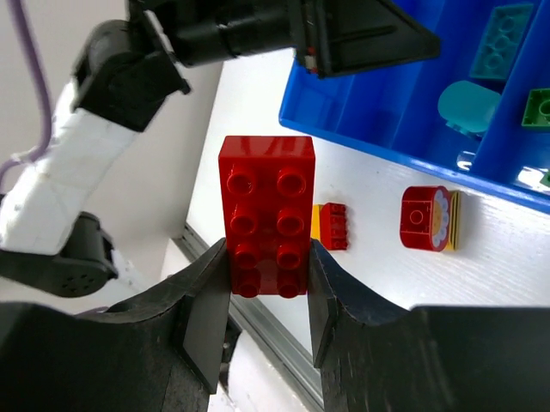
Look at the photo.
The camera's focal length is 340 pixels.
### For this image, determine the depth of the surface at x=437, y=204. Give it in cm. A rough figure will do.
About 31 cm.

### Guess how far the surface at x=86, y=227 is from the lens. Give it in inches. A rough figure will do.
About 16 in.

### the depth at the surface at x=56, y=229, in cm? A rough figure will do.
About 34 cm.

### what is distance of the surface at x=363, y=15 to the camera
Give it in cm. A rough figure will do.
About 22 cm.

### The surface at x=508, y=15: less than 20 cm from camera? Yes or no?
No.

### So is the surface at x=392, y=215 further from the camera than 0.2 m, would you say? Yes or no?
Yes.

